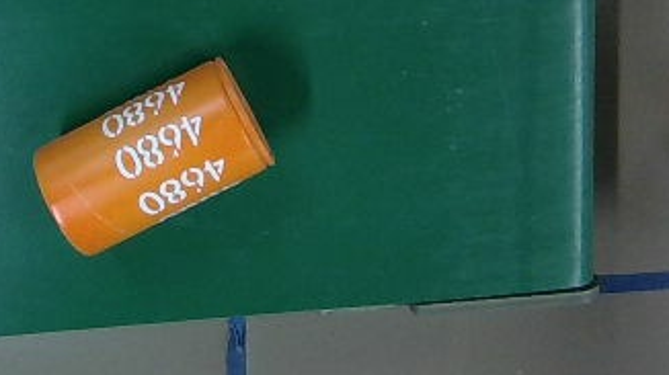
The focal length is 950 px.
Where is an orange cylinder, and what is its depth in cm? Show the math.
Location: (179, 142)
Edges: (51, 208), (249, 109)
Span in pixels = √((249 − 51)² + (208 − 109)²) = 221 px
Physical span ≈ 8.3 cm
Distance = focal length × physical span / span in pixels = 950 × 8.3 / 221 = 35.7 cm
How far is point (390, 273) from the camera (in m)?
0.39
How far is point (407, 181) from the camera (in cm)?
38.8
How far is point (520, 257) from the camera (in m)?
0.39
